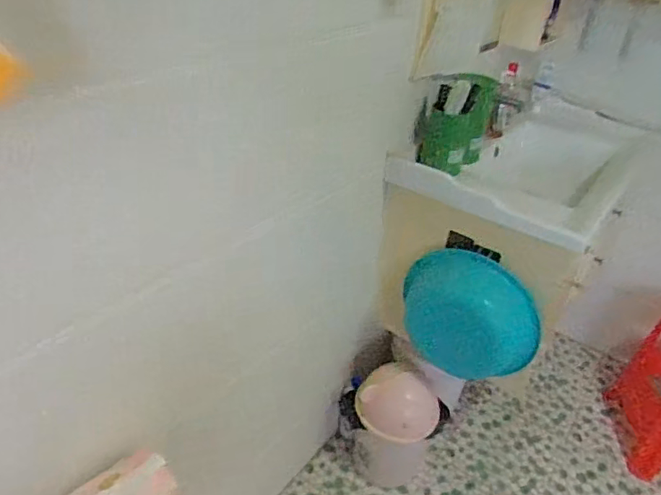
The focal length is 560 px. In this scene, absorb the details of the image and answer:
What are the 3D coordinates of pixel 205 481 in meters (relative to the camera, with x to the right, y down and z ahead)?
(-0.314, 0.590, 1.433)

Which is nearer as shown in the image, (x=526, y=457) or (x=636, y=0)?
(x=636, y=0)

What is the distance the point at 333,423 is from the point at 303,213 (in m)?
0.624

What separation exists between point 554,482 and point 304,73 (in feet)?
4.416

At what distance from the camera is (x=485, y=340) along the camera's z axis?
4.386ft

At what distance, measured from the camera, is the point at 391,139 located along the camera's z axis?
1.315 m

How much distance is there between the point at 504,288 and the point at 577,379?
95.4cm

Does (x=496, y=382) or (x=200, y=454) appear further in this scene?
(x=496, y=382)

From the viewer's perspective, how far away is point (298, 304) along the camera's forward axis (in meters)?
1.506

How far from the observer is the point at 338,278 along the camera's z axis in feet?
4.888

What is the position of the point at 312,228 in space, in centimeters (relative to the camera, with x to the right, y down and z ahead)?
(-4.6, -4.9, 143.9)

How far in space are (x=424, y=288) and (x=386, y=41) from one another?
0.597m

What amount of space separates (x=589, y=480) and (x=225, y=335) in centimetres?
115.4

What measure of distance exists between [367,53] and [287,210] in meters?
0.427

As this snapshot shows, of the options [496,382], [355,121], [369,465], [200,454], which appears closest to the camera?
[355,121]

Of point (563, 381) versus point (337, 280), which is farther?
point (563, 381)

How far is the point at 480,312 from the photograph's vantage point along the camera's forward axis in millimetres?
1326

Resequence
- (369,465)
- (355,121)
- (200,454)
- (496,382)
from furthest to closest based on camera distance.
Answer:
(496,382) → (369,465) → (200,454) → (355,121)

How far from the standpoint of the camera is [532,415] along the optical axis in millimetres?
1859

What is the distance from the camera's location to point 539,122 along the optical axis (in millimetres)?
1693

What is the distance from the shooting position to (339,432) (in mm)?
1614

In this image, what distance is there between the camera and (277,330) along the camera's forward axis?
1508 millimetres

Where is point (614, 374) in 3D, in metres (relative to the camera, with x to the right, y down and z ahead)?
(1.007, 0.452, 1.970)
